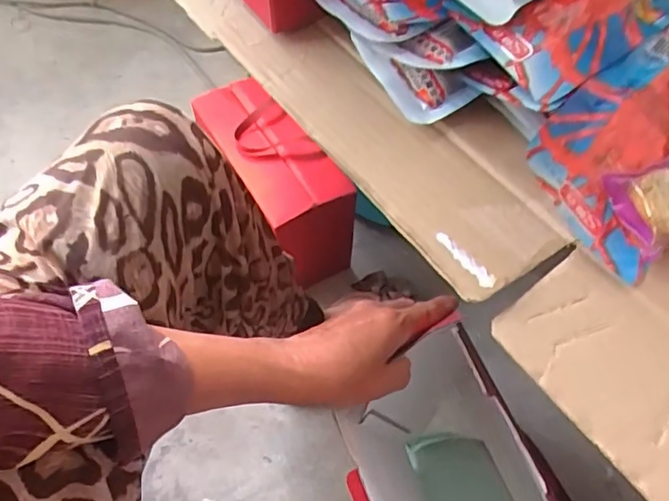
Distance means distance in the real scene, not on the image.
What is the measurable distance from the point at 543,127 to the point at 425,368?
0.408 metres

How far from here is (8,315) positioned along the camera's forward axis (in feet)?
0.915

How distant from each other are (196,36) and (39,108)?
350 millimetres

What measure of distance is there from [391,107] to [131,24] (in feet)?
3.478

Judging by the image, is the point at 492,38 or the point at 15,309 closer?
the point at 15,309

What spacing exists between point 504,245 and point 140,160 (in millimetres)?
234

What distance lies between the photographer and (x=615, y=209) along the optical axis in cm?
34.1

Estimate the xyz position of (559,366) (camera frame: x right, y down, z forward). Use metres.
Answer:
(0.125, 0.065, 0.323)

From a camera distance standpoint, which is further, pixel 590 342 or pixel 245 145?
pixel 245 145

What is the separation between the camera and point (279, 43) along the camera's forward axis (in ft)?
1.505

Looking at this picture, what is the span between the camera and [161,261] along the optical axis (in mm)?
367

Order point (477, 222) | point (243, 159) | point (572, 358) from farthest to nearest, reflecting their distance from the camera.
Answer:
point (243, 159) > point (477, 222) > point (572, 358)

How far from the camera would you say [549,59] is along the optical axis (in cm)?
36.6

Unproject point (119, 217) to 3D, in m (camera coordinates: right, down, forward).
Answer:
(-0.135, -0.020, 0.350)

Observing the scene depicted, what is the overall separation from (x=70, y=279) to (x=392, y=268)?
0.587 meters

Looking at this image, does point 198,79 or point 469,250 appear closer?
point 469,250

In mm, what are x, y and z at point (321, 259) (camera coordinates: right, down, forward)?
(-19, 13, 812)

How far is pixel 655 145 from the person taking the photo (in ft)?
1.163

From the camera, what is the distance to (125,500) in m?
0.394

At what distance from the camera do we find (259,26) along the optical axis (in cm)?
47.7

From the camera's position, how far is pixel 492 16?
0.360 meters

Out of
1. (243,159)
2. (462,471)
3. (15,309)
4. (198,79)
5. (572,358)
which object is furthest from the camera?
(198,79)

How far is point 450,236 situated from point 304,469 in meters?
0.482
